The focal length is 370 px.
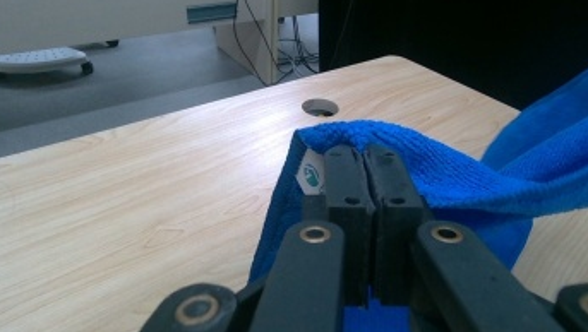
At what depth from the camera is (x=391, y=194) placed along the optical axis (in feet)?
0.26

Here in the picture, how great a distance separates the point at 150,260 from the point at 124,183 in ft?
0.33

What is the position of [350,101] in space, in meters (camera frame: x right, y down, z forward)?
(0.080, -0.090, 0.515)

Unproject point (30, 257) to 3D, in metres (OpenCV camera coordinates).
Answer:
(-0.197, 0.068, 0.294)

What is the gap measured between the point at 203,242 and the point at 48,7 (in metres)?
1.26

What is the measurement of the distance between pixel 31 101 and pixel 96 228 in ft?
5.08

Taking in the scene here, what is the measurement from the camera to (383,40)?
1.48 m

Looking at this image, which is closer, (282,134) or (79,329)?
(79,329)

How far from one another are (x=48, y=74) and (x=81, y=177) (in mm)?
1695

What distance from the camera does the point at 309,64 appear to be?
6.632 ft

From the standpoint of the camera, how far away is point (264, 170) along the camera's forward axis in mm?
387

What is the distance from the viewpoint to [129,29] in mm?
1360

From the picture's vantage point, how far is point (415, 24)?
4.430ft

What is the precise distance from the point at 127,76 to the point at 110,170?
62.16 inches

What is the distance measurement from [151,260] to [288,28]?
2.23 m

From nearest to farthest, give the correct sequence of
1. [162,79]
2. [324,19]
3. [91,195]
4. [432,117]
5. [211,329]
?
[211,329] → [91,195] → [432,117] → [324,19] → [162,79]

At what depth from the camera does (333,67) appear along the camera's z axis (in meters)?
1.61

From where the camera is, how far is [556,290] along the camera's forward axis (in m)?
0.28

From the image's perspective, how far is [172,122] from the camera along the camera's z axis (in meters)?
0.45

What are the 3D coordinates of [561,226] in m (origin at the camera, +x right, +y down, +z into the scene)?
(0.258, 0.059, 0.340)

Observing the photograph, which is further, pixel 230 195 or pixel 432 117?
pixel 432 117

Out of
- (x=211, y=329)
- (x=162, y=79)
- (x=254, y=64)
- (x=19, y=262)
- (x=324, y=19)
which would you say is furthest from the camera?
(x=254, y=64)

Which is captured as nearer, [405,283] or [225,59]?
[405,283]
